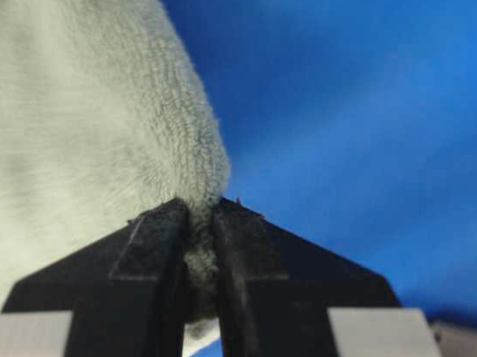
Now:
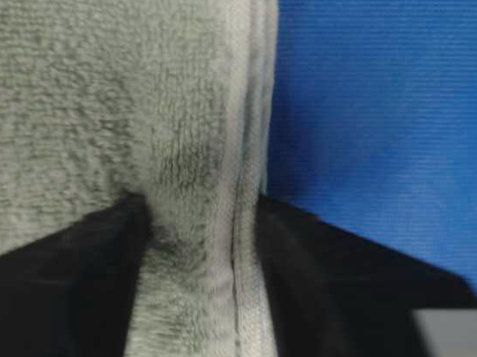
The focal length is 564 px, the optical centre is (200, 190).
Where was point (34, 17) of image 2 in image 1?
out of view
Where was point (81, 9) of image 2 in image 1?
out of view
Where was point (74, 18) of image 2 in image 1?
out of view
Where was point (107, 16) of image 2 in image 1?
out of view
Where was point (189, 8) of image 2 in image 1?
out of view
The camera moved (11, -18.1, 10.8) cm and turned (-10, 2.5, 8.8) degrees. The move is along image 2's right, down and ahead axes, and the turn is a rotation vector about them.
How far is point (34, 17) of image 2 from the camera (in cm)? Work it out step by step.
Match in image 1: out of view, so can't triangulate
Estimated depth ≈ 15.1 cm
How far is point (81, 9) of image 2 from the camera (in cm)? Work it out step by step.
Match in image 1: out of view, so can't triangulate
Estimated depth ≈ 15.0 cm
